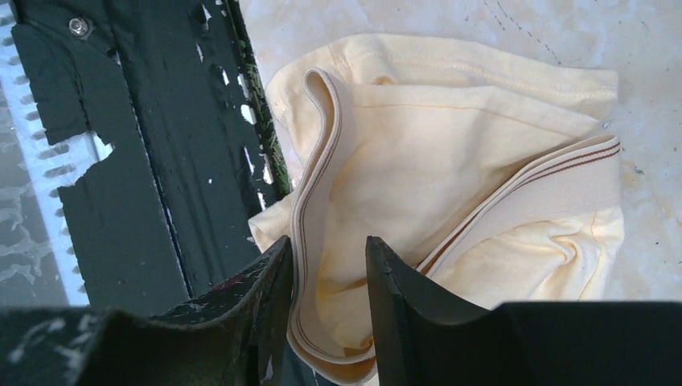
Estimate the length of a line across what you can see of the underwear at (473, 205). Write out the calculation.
Physical size: about 18.0 cm
Endpoints: (257, 214), (620, 199)
Size in pixels = sqrt((620 - 257)^2 + (214 - 199)^2) = 363 px
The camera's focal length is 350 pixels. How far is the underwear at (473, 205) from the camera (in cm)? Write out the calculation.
Distance = focal length * physical size / size in pixels = 350 * 18.0 / 363 = 17.4 cm
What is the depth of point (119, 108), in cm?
18.5
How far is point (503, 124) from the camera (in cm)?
16.5
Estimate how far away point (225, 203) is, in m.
0.19
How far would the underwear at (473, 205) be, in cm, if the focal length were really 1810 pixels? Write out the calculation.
Distance = focal length * physical size / size in pixels = 1810 * 18.0 / 363 = 89.8 cm
